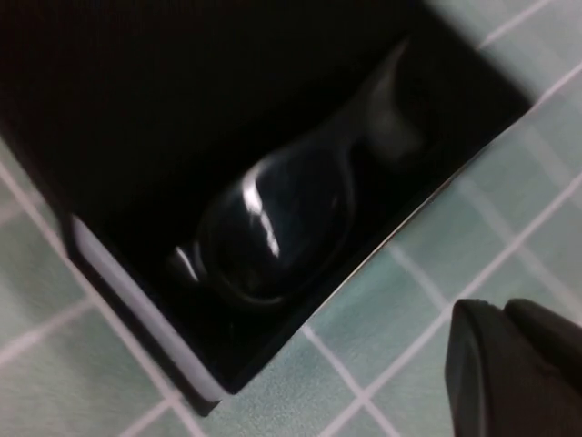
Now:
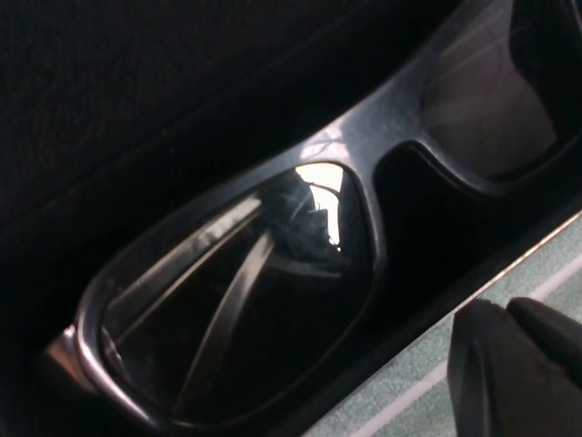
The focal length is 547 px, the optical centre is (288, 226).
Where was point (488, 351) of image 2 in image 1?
on the gripper
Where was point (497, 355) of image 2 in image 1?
on the gripper
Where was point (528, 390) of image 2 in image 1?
on the gripper
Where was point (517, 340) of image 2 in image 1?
on the gripper
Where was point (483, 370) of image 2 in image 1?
on the gripper
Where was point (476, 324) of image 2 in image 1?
on the gripper
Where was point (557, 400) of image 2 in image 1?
on the gripper
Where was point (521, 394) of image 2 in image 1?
on the gripper
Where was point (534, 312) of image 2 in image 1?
on the gripper
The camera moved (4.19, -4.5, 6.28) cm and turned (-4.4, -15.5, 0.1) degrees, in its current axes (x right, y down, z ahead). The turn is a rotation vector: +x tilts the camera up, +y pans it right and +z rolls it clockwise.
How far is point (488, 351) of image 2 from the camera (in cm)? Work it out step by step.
Match in image 1: it moves with the camera, so can't triangulate
Depth ≈ 9.0 cm
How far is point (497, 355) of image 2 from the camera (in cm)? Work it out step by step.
Match in image 1: it moves with the camera, so can't triangulate
Depth ≈ 8.8 cm
